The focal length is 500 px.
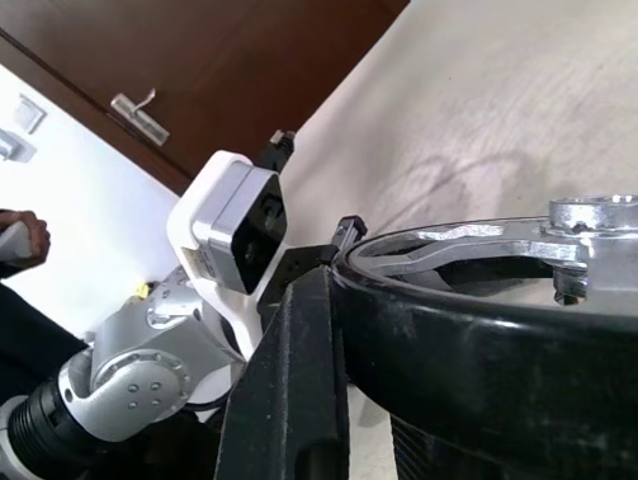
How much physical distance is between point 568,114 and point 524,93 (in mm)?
61

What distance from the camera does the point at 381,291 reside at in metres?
0.07

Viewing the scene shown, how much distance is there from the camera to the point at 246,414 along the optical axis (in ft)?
0.20

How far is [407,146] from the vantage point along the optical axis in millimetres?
440

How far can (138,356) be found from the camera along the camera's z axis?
24.5 centimetres

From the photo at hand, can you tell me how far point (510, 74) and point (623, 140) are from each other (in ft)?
0.49

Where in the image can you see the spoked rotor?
(520, 318)

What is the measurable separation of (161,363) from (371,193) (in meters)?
0.25

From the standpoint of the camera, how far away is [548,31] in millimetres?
371

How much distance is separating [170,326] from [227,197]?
0.284ft

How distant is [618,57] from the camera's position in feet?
0.95

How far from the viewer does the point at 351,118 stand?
1.987ft

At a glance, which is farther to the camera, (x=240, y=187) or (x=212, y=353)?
(x=212, y=353)

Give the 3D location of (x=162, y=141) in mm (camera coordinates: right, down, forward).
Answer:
(-420, -265, 1338)

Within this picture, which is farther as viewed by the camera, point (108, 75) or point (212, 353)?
point (108, 75)

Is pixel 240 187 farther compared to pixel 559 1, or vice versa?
pixel 559 1

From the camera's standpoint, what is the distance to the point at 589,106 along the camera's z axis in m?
0.28

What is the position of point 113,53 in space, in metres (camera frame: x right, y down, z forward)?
(-0.521, -0.472, 1.254)
